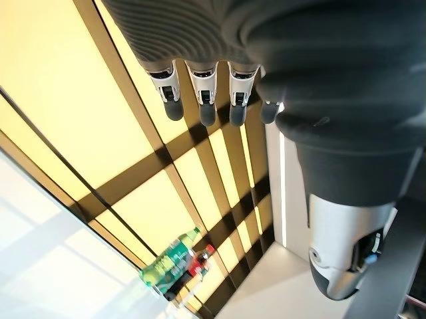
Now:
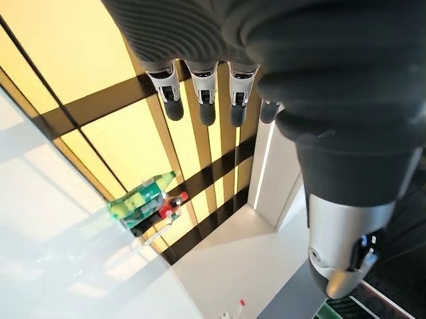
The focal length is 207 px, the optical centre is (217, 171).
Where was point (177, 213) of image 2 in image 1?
[206, 268]
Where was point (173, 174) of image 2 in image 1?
[197, 230]
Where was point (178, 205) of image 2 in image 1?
[206, 259]
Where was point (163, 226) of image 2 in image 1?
[194, 284]
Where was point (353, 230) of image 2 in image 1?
on the gripper
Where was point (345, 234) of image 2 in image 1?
on the gripper
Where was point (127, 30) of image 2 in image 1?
on the gripper
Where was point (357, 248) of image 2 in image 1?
on the gripper
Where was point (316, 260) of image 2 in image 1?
on the gripper
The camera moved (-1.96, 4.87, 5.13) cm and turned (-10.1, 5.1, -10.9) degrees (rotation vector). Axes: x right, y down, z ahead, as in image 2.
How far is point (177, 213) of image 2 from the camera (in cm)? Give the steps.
Same point in image 1: (206, 268)
Lens distortion: small
Without the rotation = (206, 268) rotated by (10.1, -5.1, 10.9) degrees = (175, 222)
Disparity in y = 222 - 213 = 9 px, too small to triangulate
Depth: about 85.7 cm
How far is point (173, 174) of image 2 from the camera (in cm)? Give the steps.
Same point in image 1: (197, 230)
Lens distortion: small
Without the rotation = (197, 230) rotated by (10.1, -5.1, 10.9) degrees = (172, 186)
Disparity in y = 186 - 174 = 12 px
Pixels from centre = 186 - 171 = 15 px
Depth = (focal length * move down - pixels from centre * move ahead) / disparity = (207 * 4.87 - 15 * 5.13) / 12 = (1008.09 - 76.95) / 12 = 931.14 / 12 = 77.6 cm
